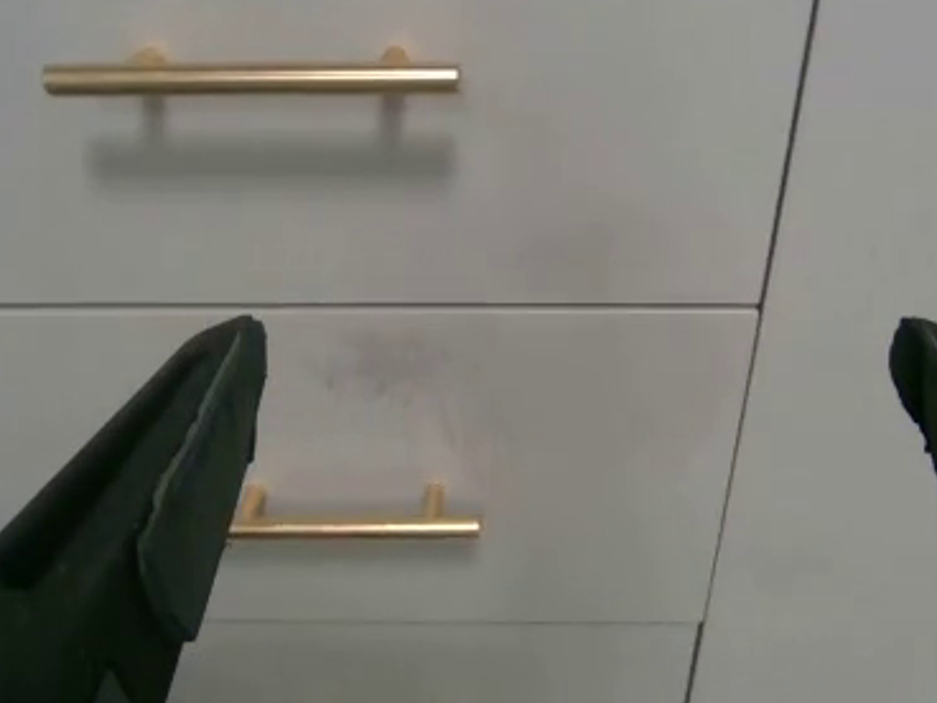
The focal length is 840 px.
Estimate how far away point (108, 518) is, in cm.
8.5
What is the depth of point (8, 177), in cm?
33.2
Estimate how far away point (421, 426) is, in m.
0.421
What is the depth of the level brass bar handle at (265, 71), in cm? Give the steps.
Real size ≈ 14.3 cm
Opposite edges: (44, 71), (459, 71)
Size in pixels = 459 - 44 = 415 px
Distance = focal length · real size / size in pixels = 840 · 14.3 / 415 = 28.9 cm
